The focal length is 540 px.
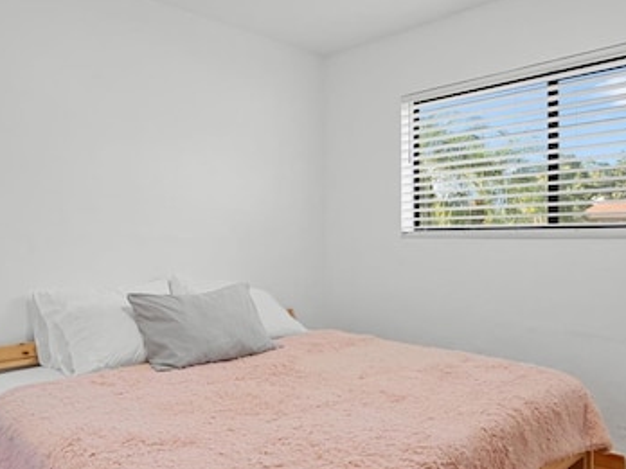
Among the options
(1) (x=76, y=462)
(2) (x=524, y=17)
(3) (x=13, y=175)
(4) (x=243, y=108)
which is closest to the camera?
(1) (x=76, y=462)

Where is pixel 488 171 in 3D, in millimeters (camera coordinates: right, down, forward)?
(1066, -382, 3349)

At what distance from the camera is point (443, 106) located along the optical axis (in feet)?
11.7

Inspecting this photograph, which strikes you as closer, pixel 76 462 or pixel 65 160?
pixel 76 462

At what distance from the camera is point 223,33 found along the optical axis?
350cm

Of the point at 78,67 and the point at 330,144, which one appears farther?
the point at 330,144

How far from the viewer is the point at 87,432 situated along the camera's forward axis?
1635 millimetres

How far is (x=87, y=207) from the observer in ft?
9.29

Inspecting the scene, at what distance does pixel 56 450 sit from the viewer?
5.05 ft

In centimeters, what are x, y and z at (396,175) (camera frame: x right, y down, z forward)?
(56, -40, 370)

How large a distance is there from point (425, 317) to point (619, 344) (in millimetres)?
1113

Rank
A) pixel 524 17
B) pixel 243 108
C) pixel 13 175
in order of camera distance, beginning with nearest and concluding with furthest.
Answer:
pixel 13 175, pixel 524 17, pixel 243 108

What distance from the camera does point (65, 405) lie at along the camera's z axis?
1.90 meters

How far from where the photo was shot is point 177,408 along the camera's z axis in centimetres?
189

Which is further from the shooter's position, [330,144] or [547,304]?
[330,144]

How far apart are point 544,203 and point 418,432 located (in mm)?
1870

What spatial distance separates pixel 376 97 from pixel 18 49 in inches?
88.2

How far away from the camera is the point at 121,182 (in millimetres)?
2978

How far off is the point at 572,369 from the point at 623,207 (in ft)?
2.85

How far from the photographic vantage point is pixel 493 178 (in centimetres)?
332

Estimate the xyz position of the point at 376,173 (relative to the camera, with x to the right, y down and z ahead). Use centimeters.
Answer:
(44, -43, 382)

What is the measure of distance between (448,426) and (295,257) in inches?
91.4

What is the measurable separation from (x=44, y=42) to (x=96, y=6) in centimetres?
37
